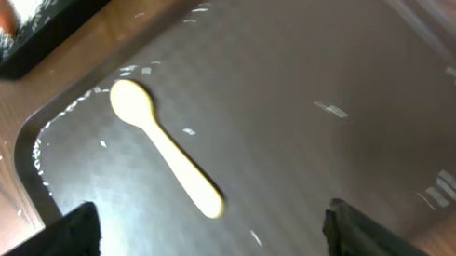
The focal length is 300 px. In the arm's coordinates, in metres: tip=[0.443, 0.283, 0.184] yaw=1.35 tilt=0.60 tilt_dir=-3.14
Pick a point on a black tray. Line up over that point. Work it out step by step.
Black tray: pixel (322, 91)
Spot straight below the gripper: (237, 187)
Error right in the picture ≈ 0.078 m
Error up in the picture ≈ 0.087 m
Picture right, in the arm's axes = (cos(yaw), sin(yaw)) = (cos(1.35), sin(1.35)) = (0.219, 0.976)
Picture up, in the arm's axes = (-sin(yaw), cos(yaw)) = (-0.976, 0.219)
Move = error right * picture right + error up * picture up = 0.078 * (0.219, 0.976) + 0.087 * (-0.976, 0.219) = (-0.068, 0.095) m
Target = tip + move = (0.443, 0.283) + (-0.068, 0.095) = (0.375, 0.378) m
Distance to move = sqrt((-0.068)^2 + 0.095^2) = 0.117 m
Lined up before moving (within 0.02 m)? 0.117 >= 0.02, so no
